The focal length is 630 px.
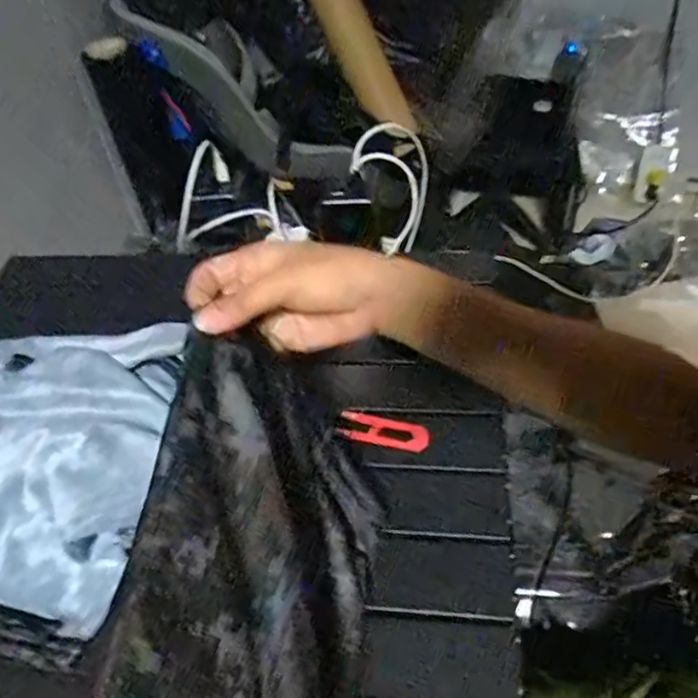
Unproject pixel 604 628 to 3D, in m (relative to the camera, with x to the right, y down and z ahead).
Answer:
(0.284, 0.311, 0.696)

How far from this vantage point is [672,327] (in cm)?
119.3

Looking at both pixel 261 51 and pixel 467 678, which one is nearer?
pixel 467 678

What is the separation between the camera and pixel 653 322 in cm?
120.1

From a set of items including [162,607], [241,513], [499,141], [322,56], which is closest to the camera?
[162,607]

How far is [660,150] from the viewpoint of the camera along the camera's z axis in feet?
4.319

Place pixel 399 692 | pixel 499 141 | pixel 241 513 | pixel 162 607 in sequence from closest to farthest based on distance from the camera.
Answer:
pixel 162 607
pixel 241 513
pixel 399 692
pixel 499 141

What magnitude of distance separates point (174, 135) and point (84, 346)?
0.758m

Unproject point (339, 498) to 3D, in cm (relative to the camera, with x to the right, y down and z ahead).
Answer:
(-0.7, 10.5, 43.7)

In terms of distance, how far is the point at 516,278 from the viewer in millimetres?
1210

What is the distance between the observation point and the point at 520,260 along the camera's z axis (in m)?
1.241

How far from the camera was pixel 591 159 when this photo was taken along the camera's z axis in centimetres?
138.6

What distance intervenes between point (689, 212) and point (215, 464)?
138.3 centimetres

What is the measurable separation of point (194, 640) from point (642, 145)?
4.829 ft

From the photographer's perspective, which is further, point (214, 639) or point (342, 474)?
point (342, 474)

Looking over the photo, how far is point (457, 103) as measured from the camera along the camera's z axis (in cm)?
121.9

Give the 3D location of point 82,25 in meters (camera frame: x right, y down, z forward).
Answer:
(-0.465, -0.565, 1.089)

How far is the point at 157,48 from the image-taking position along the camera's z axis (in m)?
1.100

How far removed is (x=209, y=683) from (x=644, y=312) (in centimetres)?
114.3

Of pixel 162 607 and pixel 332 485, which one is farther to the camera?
pixel 332 485

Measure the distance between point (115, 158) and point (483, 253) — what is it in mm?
727

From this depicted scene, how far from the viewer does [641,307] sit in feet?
3.889

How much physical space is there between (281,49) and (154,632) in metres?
1.202
